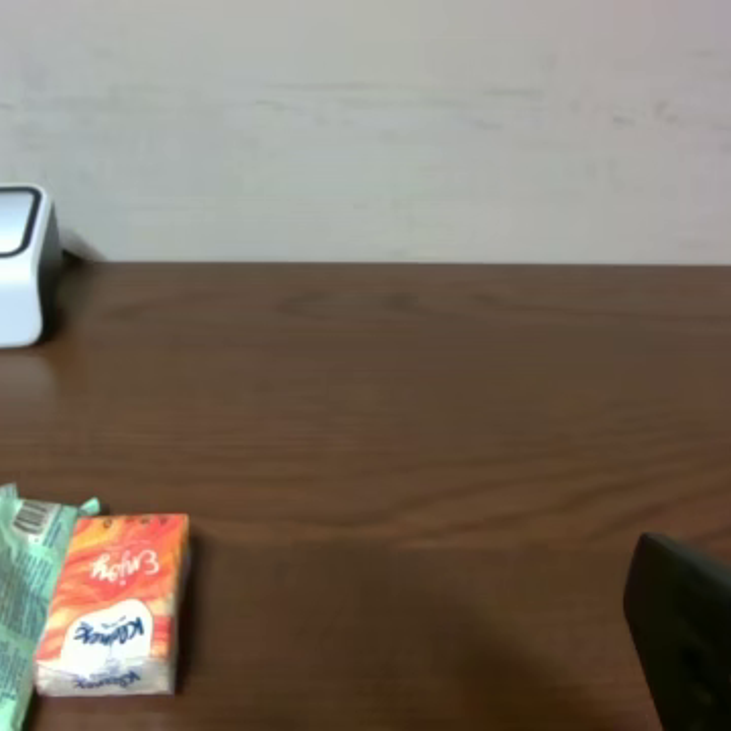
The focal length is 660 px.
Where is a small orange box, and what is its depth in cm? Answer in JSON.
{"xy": [106, 652], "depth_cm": 24.0}
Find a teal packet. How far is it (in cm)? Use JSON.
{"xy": [1, 530], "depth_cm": 28.1}
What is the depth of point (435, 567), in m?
0.301
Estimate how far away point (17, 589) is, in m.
0.265
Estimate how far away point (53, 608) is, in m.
0.258
